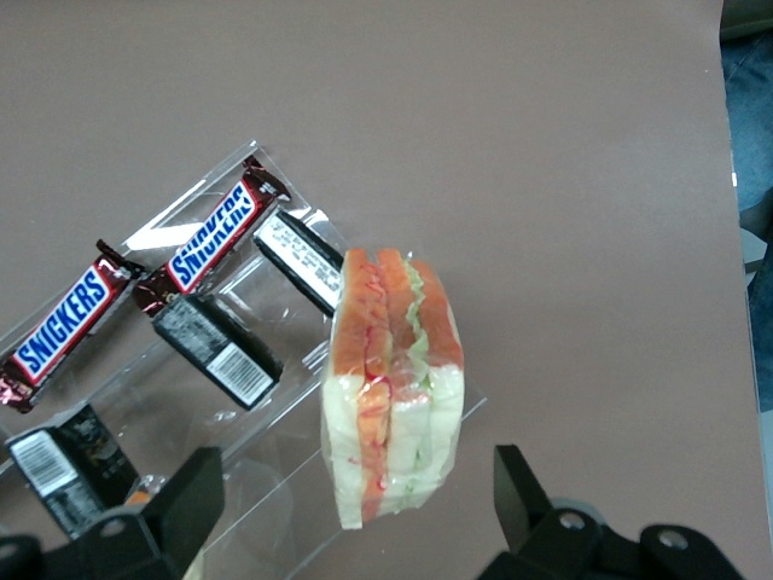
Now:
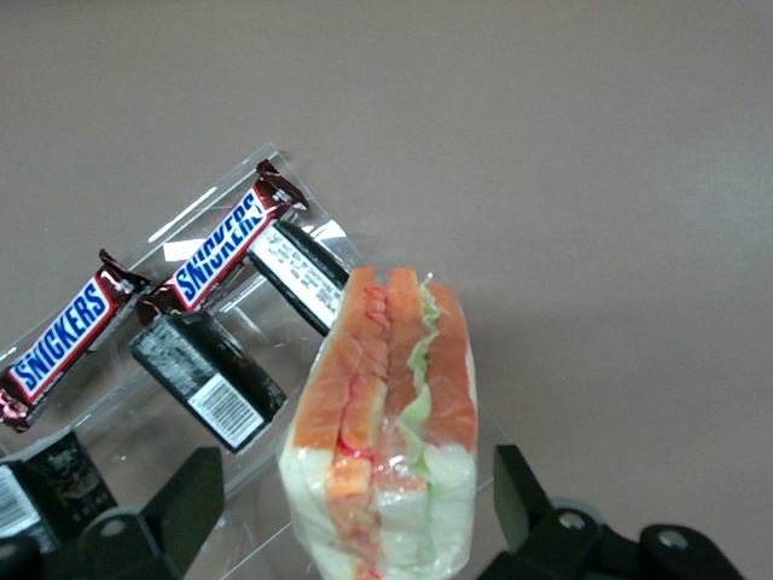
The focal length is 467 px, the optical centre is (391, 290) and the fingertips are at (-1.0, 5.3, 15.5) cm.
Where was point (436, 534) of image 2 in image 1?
[433, 440]
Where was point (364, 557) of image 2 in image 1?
[374, 470]
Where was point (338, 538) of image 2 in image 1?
[360, 450]
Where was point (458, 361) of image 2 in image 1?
[443, 315]
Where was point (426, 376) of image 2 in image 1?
[421, 326]
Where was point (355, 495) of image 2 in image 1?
[379, 409]
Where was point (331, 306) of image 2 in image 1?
[328, 282]
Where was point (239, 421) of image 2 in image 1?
[252, 382]
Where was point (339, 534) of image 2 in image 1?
[362, 445]
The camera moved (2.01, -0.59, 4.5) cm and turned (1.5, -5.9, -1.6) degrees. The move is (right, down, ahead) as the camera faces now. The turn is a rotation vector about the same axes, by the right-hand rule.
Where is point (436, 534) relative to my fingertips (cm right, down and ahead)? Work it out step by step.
In image 1: (433, 440)
Lens distortion: small
With the camera's turn undone = (433, 440) rotated by (-1.5, 5.9, 1.6) degrees = (478, 458)
Disparity in y = 458 − 534 = -76 px
Pixels from centre = 458 − 290 = 168 px
Depth = (focal length × move down − pixels from centre × move ahead) / disparity = (467 × (-0.59) − 168 × 4.5) / (-76) = (-275.53 − 756) / (-76) = -1031.53 / (-76) = 13.6 cm
Right of the camera = (x − centre x) × depth / focal length = (436 − 391) × 13.6 / 467 = 1.3 cm
Down from the camera = (y − centre y) × depth / focal length = (534 − 290) × 13.6 / 467 = 7.1 cm
From the fingertips = (right, down, depth) − fingertips = (1.3, 7.1, 13.6) − (-1.0, 5.3, 15.5) = (2.3, 1.8, -1.9) cm
Between the fingers? maybe
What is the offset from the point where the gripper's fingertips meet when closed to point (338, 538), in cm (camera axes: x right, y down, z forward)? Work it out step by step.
In image 1: (360, 450)
Lens distortion: small
With the camera's turn undone = (360, 450) rotated by (-1.5, 5.9, 1.6) degrees = (403, 463)
Disparity in y = 463 − 538 = -75 px
Pixels from centre = 463 − 290 = 173 px
Depth = (focal length × move down − pixels from centre × move ahead) / disparity = (467 × (-0.59) − 173 × 4.5) / (-75) = (-275.53 − 778.5) / (-75) = -1054.03 / (-75) = 14.1 cm
Right of the camera = (x − centre x) × depth / focal length = (338 − 391) × 14.1 / 467 = -1.6 cm
Down from the camera = (y − centre y) × depth / focal length = (538 − 290) × 14.1 / 467 = 7.5 cm
From the fingertips = (right, down, depth) − fingertips = (-1.6, 7.5, 14.1) − (-1.0, 5.3, 15.5) = (-0.6, 2.2, -1.4) cm
Between the fingers? no
